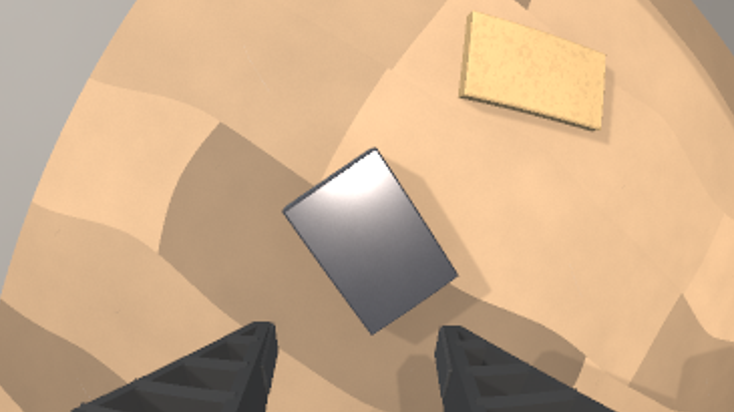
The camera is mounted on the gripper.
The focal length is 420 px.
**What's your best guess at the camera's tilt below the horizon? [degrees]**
80

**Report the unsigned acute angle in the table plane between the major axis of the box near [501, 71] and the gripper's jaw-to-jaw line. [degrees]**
8

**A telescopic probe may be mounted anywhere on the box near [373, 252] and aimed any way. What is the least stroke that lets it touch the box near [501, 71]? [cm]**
3.7

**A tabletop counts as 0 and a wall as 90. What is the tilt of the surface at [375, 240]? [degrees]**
0

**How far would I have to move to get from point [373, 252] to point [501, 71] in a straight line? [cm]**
7.8

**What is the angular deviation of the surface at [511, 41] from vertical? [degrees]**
90

